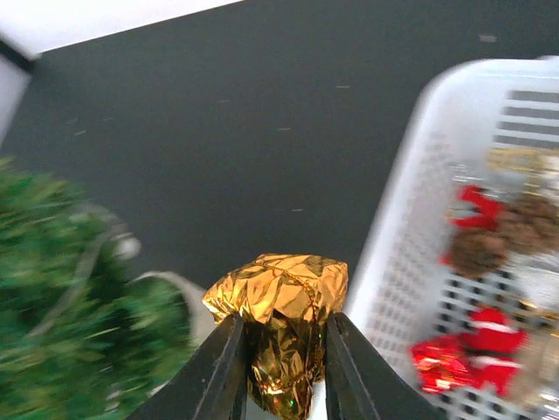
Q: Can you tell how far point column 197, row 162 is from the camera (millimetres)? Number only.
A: 434
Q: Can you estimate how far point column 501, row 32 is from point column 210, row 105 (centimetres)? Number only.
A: 34.0
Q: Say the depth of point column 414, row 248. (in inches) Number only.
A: 9.4
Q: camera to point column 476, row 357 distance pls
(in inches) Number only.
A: 9.4
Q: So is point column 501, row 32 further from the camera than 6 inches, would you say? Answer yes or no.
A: Yes.
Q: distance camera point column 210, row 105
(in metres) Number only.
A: 0.460
